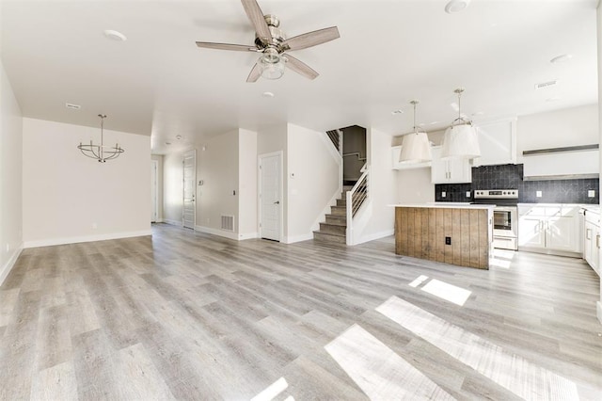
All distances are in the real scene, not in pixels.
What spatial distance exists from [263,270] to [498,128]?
5.45 meters

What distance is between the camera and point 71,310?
2.42 metres

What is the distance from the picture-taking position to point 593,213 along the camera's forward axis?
352cm

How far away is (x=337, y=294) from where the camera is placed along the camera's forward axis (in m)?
2.80

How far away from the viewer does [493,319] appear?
7.32 ft

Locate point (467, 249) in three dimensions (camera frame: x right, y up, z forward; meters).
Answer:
(2.54, -0.75, 3.89)

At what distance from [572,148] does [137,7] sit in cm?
674

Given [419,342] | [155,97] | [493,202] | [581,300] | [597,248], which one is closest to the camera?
[419,342]

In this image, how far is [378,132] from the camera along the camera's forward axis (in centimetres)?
626

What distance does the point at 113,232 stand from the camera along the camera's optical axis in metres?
6.38

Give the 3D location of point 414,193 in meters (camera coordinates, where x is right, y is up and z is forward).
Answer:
(3.03, 0.19, 6.84)

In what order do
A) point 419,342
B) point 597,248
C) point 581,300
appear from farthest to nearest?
1. point 597,248
2. point 581,300
3. point 419,342

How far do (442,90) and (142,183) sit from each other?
23.5 feet

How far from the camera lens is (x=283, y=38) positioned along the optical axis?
2379mm

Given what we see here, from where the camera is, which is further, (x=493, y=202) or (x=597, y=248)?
(x=493, y=202)

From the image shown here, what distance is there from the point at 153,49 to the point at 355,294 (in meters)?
3.49

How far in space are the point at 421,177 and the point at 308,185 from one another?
120 inches

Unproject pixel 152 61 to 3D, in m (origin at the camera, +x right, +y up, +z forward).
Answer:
(-1.77, 1.66, 3.06)

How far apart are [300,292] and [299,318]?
1.97 feet

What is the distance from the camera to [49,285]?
3.07 meters

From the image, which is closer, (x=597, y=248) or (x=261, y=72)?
(x=261, y=72)

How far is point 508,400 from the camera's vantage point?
136cm
